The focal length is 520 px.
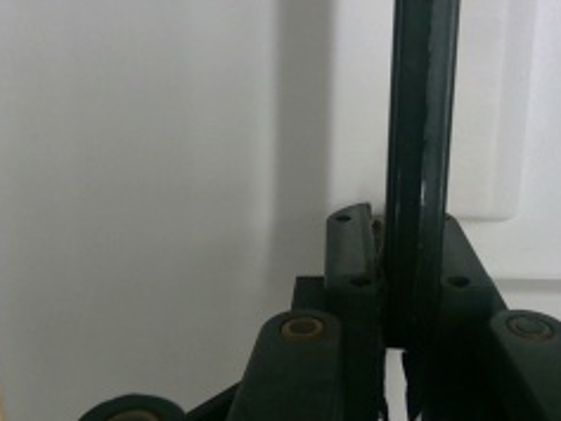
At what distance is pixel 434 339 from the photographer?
0.258ft

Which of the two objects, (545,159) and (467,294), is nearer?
(467,294)

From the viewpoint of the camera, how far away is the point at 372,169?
0.530 feet

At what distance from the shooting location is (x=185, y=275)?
17.3 cm

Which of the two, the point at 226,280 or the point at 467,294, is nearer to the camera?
the point at 467,294

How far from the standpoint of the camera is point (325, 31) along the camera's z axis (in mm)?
158

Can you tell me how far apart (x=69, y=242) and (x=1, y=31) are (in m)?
0.066

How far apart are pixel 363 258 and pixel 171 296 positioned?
97 mm

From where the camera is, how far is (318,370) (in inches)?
2.60

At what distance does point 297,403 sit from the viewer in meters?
0.060

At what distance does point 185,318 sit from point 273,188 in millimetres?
53

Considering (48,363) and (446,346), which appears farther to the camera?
(48,363)

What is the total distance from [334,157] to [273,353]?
0.102 m

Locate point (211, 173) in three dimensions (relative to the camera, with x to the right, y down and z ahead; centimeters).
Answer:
(-2.1, -1.1, 16.8)

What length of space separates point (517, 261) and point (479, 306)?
9.9cm

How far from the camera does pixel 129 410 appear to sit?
64mm

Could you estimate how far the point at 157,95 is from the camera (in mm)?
166

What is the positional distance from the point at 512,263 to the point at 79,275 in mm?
144

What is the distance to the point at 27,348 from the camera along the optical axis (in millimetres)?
181

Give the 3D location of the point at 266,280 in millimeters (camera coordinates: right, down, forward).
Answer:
(-4, 23, 171)

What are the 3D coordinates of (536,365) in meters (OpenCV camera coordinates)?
(0.034, 0.020, 0.063)
